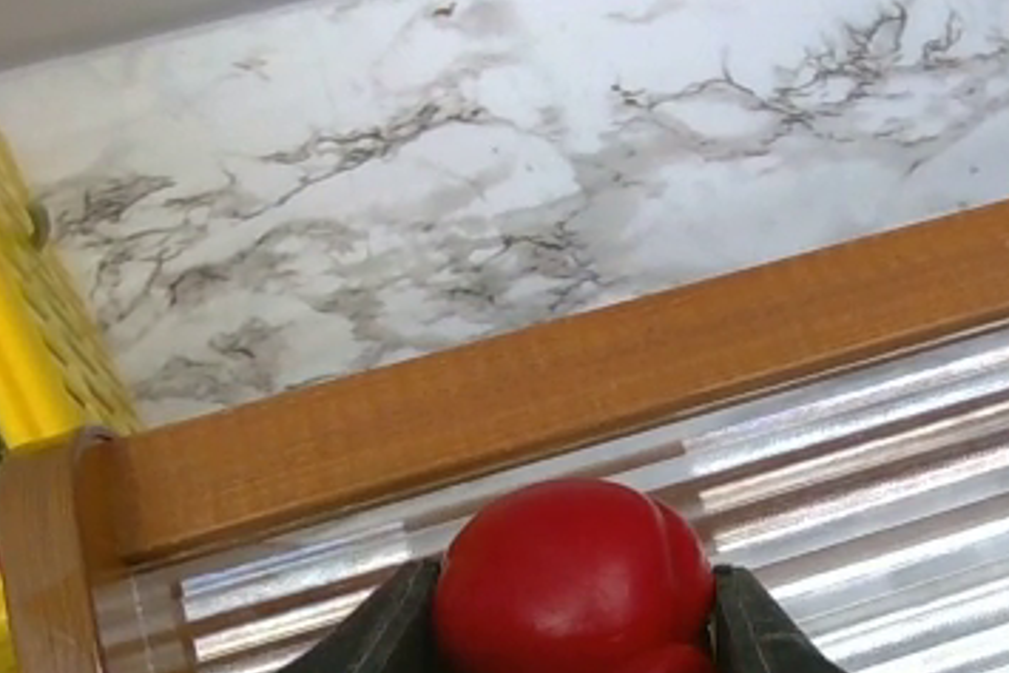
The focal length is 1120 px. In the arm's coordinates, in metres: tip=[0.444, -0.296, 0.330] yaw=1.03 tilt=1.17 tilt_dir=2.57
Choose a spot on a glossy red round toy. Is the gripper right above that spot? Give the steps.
Glossy red round toy: at (564, 623)
Where the gripper would land: (579, 591)
Gap right in the picture ≈ -0.002 m
Gap up in the picture ≈ -0.008 m
Picture right, in the arm's axes = (cos(yaw), sin(yaw)) = (cos(1.03), sin(1.03)) = (0.515, 0.857)
Picture up, in the arm's axes = (-sin(yaw), cos(yaw)) = (-0.857, 0.515)
Move = gap right · picture right + gap up · picture up = -0.002 · (0.515, 0.857) + (-0.008) · (-0.857, 0.515) = (0.006, -0.006) m
Goal = tip + move = (0.444, -0.296) + (0.006, -0.006) = (0.450, -0.302) m
Distance to move = √(0.006² + (-0.006)²) = 0.008 m
Lined up (within 0.02 m)? 0.008 < 0.02, so yes
